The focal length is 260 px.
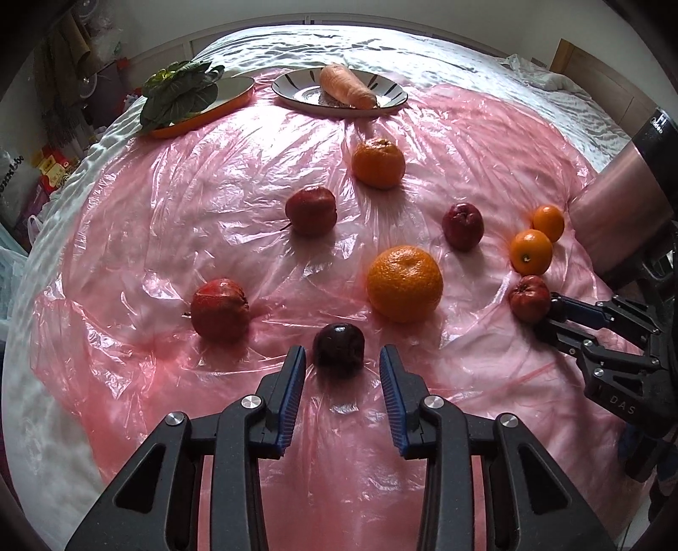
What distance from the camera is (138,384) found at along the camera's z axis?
4.11 inches

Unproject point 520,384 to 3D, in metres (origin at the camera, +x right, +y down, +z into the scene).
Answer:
(0.109, 0.060, 0.122)

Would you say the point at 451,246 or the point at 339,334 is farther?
the point at 451,246

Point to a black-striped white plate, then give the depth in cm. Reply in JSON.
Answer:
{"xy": [297, 91], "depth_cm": 30.9}

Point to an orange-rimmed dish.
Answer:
(237, 91)

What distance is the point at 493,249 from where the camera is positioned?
0.174m

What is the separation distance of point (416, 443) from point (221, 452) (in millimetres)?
53

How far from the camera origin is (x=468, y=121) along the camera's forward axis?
27.5 cm

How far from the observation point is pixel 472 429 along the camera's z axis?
6.5cm

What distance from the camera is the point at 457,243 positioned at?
0.171 metres

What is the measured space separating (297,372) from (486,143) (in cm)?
32.9

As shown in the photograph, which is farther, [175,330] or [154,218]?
[154,218]

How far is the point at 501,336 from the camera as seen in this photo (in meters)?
0.138

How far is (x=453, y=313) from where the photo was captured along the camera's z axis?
0.147 metres

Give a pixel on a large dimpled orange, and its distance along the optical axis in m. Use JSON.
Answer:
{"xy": [405, 283], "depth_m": 0.134}

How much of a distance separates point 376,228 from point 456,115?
263 millimetres

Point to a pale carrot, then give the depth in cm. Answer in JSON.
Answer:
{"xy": [348, 87], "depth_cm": 23.6}

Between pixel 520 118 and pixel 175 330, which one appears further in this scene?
pixel 520 118

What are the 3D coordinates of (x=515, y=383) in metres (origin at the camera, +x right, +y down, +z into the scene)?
(0.106, 0.059, 0.122)

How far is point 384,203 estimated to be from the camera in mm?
190

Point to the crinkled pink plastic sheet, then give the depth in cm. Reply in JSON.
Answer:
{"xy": [170, 212], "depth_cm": 16.1}

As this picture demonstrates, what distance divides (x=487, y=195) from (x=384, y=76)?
12.65 inches
